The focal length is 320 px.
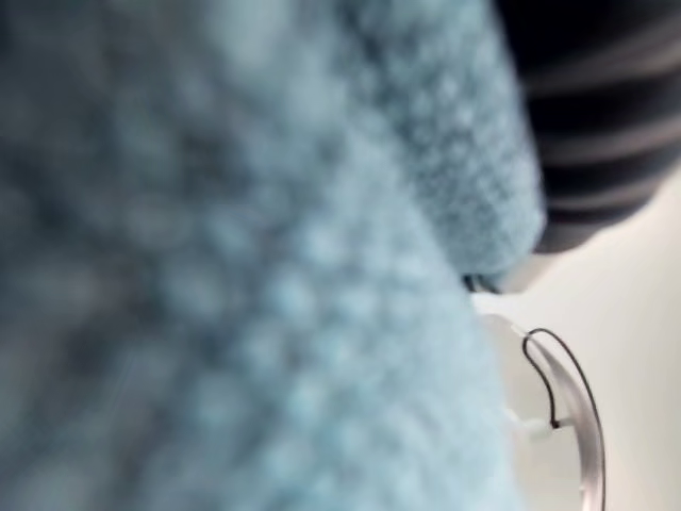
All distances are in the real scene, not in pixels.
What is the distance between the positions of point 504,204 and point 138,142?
52 mm

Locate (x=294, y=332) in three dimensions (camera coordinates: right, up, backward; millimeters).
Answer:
(-9, -11, -51)

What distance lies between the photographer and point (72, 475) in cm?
3.8

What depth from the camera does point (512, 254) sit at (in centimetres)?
6.5

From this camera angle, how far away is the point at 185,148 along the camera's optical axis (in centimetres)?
3.3

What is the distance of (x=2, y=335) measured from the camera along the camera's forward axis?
3.9cm

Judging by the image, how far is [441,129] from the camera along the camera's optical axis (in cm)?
4.3

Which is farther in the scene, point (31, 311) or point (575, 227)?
point (575, 227)

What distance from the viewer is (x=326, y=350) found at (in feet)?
0.172

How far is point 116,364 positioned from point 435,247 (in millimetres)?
49

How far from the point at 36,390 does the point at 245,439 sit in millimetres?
26

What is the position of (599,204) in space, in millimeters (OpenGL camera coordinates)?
(46, 11, -60)

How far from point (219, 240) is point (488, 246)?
49 millimetres

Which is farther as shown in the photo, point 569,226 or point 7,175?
point 569,226

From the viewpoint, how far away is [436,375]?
4.8 centimetres

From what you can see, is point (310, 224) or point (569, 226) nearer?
point (310, 224)

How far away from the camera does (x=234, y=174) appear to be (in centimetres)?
3.5

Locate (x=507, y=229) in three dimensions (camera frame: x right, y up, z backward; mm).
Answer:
(29, 7, -59)

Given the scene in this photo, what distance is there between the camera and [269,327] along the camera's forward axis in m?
0.049
